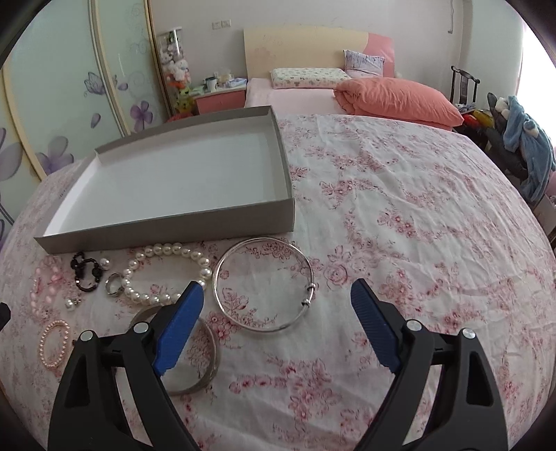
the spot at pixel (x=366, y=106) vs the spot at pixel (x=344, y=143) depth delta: 23 inches
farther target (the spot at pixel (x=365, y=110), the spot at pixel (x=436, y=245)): The spot at pixel (x=365, y=110)
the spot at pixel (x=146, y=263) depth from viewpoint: 6 inches
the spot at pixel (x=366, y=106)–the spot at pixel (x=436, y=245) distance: 38 inches
